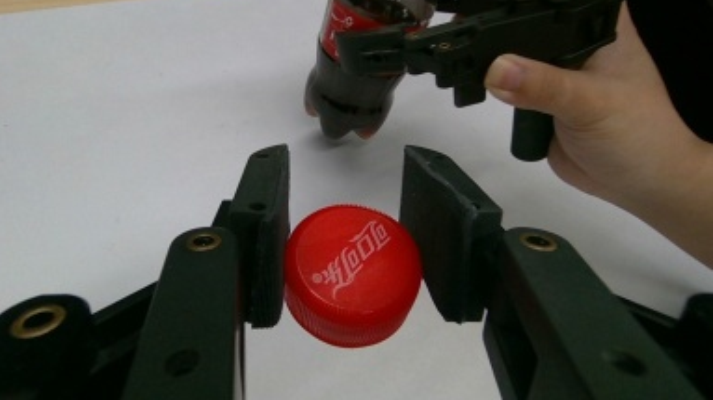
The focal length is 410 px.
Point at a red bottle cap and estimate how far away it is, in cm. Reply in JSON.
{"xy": [352, 255], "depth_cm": 9.1}
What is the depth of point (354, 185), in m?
0.310
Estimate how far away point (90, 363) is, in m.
0.062
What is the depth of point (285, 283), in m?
0.090
